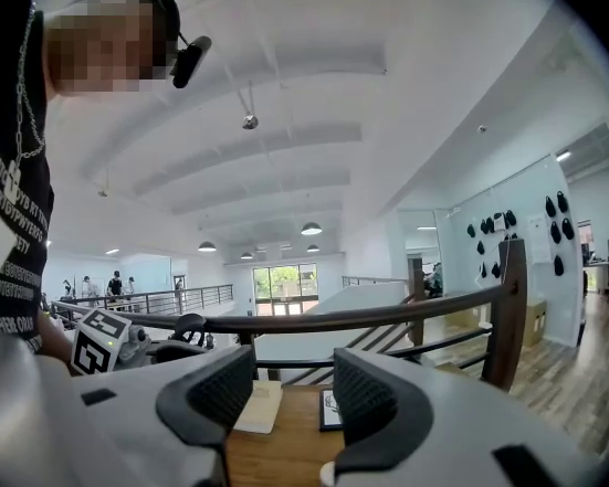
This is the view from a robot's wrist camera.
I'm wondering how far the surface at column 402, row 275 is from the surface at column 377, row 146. ~2.32 m
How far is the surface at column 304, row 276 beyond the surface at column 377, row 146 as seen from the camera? ~2.92 m
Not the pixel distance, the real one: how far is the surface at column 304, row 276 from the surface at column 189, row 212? ~4.13 m
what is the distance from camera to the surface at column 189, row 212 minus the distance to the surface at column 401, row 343 ~2.51 m
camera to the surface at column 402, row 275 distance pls ~2.94 m
